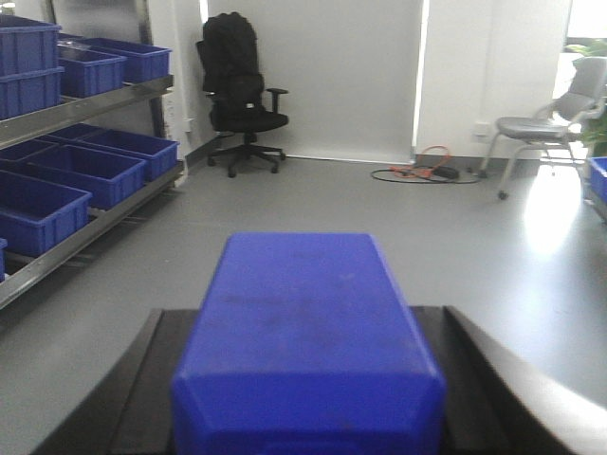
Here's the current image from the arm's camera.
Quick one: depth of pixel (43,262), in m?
Depth: 1.817 meters.
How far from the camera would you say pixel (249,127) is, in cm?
Roughly 329.6 centimeters.
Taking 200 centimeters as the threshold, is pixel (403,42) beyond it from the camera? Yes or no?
yes
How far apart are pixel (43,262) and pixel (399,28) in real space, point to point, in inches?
104.7 inches or so.
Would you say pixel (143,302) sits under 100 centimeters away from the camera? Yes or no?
no
